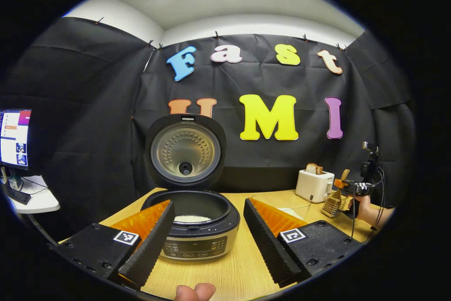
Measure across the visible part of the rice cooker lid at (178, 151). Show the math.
True size: about 21.9 cm
Edge pixels: (145, 151), (225, 151)
Size in the image = 225 - 145 = 80 px
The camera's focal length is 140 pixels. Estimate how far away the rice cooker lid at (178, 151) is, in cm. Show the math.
Distance from the camera = focal length * true size / size in the image = 140 * 21.9 / 80 = 38.3 cm
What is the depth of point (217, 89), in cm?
82.1
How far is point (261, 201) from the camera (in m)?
0.61
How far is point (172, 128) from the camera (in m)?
0.34
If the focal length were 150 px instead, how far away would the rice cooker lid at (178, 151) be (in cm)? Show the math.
Distance from the camera = focal length * true size / size in the image = 150 * 21.9 / 80 = 41.1 cm
